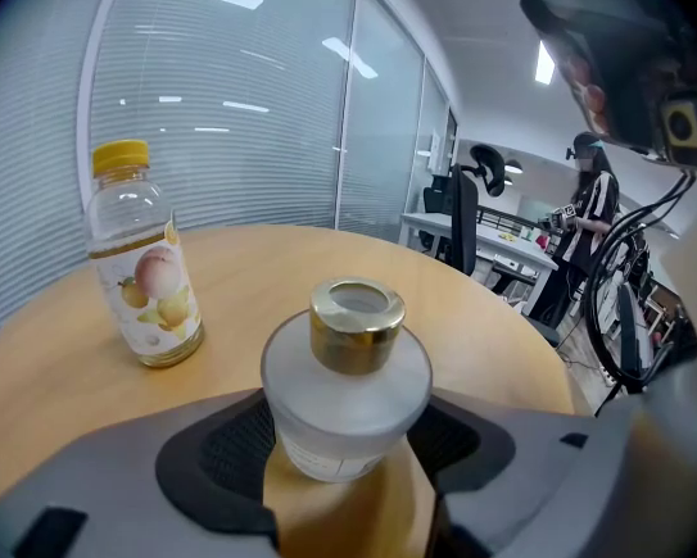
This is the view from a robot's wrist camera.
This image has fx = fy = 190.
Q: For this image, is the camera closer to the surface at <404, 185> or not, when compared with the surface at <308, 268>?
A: no
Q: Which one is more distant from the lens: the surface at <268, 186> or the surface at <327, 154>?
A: The surface at <327, 154> is the farther one.
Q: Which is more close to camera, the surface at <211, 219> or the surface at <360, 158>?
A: The surface at <211, 219>, by the look of it.
